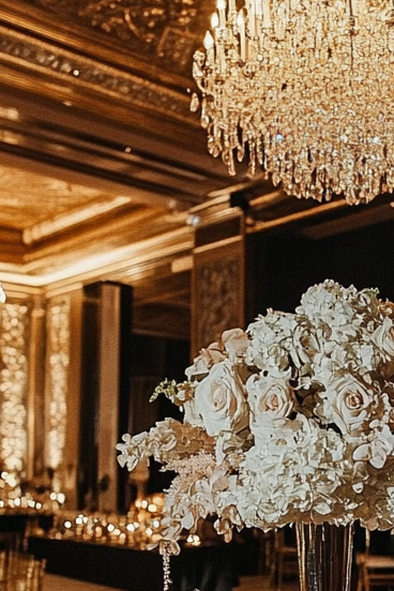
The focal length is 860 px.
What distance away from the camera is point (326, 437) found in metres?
1.65

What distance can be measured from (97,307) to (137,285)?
3.12 ft

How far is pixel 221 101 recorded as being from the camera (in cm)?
474

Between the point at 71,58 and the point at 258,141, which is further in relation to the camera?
the point at 71,58

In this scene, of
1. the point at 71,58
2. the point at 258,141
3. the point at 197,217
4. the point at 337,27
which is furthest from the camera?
the point at 197,217

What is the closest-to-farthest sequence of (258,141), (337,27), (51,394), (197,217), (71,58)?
(337,27)
(258,141)
(71,58)
(197,217)
(51,394)

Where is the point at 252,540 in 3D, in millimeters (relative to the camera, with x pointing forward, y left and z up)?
(9680, -630, -2821)

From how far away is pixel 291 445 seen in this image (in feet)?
5.47

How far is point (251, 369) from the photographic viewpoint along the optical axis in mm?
1825

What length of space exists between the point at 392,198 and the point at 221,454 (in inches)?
296

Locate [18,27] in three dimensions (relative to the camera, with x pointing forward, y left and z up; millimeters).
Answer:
(6592, 1254, 1892)

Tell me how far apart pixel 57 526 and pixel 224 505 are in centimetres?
1025

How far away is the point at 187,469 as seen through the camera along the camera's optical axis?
1.86 metres

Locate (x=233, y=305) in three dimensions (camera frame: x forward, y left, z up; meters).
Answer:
(9.86, -0.43, -0.13)

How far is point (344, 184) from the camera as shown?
498cm

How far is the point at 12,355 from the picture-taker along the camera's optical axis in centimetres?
1386

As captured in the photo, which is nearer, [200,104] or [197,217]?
[200,104]

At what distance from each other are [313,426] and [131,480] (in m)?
10.5

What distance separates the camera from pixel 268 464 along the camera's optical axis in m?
1.70

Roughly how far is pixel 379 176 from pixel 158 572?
530 cm

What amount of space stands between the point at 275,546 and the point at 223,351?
7.47 metres

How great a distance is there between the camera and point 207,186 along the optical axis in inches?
374

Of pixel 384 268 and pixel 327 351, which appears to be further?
pixel 384 268
